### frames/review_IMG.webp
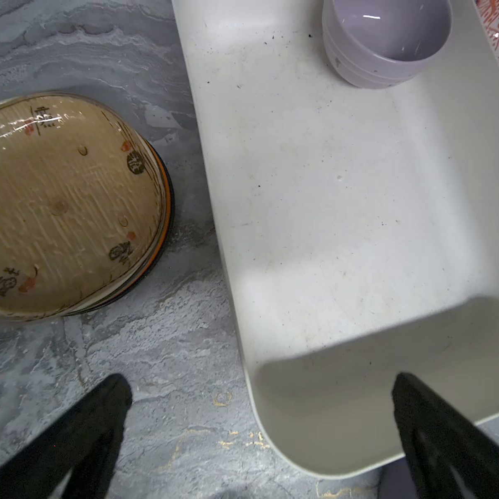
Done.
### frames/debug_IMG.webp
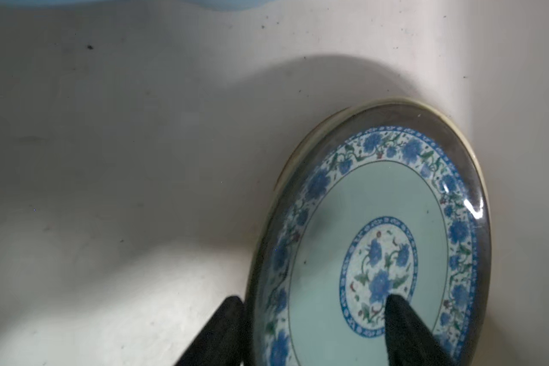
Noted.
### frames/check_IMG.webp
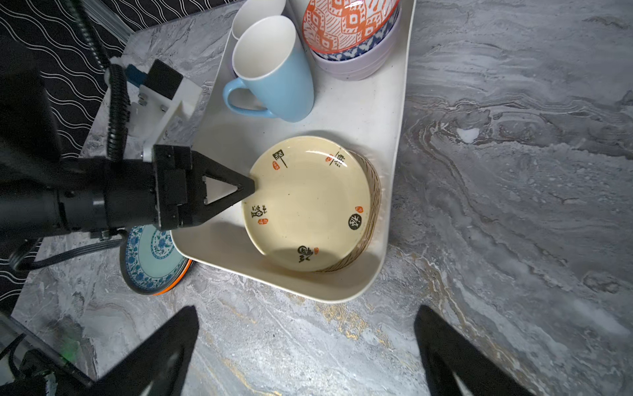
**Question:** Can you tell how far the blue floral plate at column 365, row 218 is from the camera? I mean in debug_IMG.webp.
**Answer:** 13.5 cm.

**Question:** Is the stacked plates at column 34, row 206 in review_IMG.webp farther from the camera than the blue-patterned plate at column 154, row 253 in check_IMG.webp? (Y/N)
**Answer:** N.

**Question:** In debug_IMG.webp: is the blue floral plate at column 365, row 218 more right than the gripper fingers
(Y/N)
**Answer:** Y.

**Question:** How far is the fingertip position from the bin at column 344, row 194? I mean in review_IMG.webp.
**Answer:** 21.1 cm.

